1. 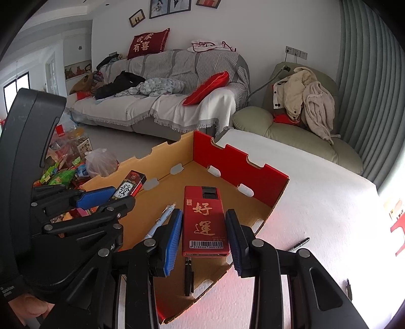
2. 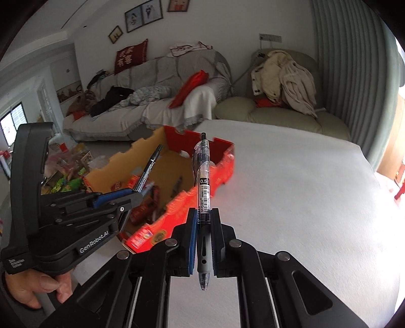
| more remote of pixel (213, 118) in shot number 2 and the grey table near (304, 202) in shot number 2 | Pixel (213, 118) in shot number 2 |
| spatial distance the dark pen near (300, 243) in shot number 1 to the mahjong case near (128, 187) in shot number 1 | 30.5 centimetres |
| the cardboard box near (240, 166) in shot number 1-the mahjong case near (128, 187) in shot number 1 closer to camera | The mahjong case |
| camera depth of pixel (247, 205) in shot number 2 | 31.3 centimetres |
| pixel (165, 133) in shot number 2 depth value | 46.3 centimetres |
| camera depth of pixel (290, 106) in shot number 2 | 98.9 centimetres |
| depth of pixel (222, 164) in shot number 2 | 31.3 centimetres |
